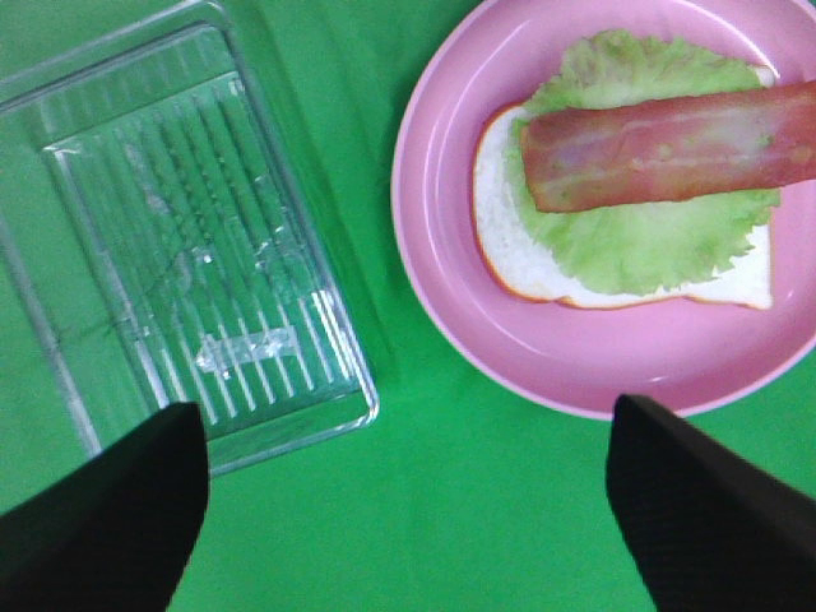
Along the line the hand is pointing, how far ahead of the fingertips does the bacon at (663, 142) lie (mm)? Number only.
175
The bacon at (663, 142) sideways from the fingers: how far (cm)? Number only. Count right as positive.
+11.4
